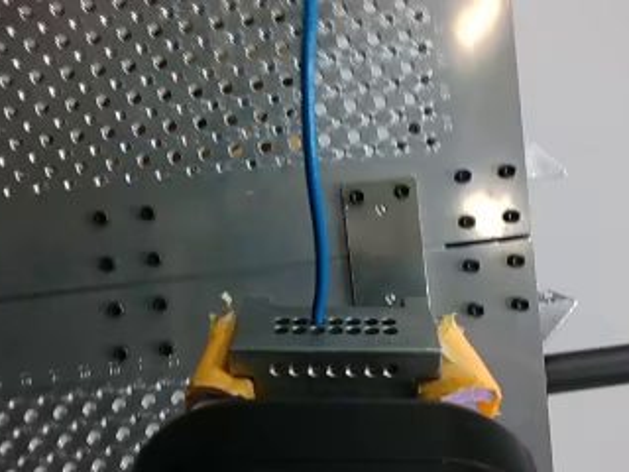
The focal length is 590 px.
Depth to the spot at pixel (x=91, y=331), please.
A: 0.15 meters
B: 0.24 meters
C: 0.09 meters
D: 0.40 meters
D: 0.40 meters
Length of the straight line joining the spot at pixel (x=508, y=201) and the spot at pixel (x=126, y=384)?
A: 0.29 meters
B: 0.60 meters
A: 0.29 meters
If you stretched a string from the spot at pixel (x=85, y=166) straight to the spot at pixel (x=175, y=211), how long would it be?
A: 0.03 meters
B: 0.13 meters
C: 0.07 meters
C: 0.07 meters
The spot at pixel (x=126, y=384) is how far from the camera?
A: 0.22 meters
B: 0.40 meters
C: 0.75 meters
D: 0.12 meters
B: 0.40 meters
Estimate the distance between the camera and the spot at pixel (x=85, y=166).
A: 0.40 meters
B: 0.81 meters
A: 0.40 meters
How far does the spot at pixel (x=466, y=299) lie from the point of view of this shot?
A: 0.13 meters
B: 0.40 meters
C: 0.27 meters
D: 0.19 meters
B: 0.40 meters
